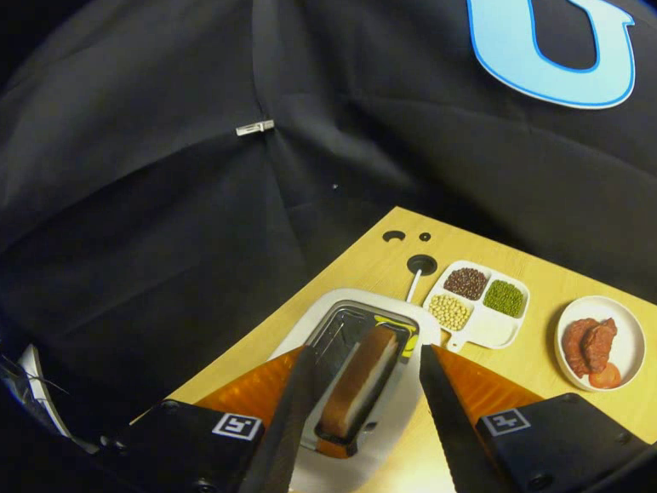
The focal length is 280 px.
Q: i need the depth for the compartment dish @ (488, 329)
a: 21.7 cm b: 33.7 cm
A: b: 33.7 cm
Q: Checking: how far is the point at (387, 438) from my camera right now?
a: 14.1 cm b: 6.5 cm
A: a: 14.1 cm
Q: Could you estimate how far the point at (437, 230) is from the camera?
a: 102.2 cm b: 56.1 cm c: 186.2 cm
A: b: 56.1 cm
